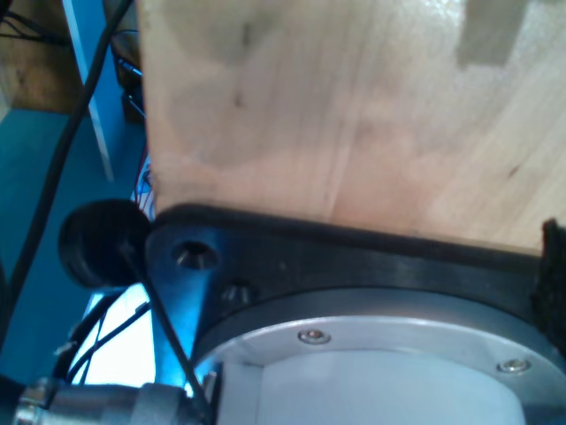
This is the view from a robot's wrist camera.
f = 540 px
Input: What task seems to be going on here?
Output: No clear task is under way; the view just shows some mounted equipment at the edge of a wooden surface.
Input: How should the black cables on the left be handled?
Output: Move them gently aside without pulling hard, so they don't snag or come loose.
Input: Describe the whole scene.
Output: A pale wooden surface fills much of the view, with a black plate and a rounded silver metal part fastened with screws below it. Black cables run along the left side, where a blue surface and a bright patch can be seen. The picture is a little blurry.
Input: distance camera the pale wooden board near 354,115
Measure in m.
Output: 0.108
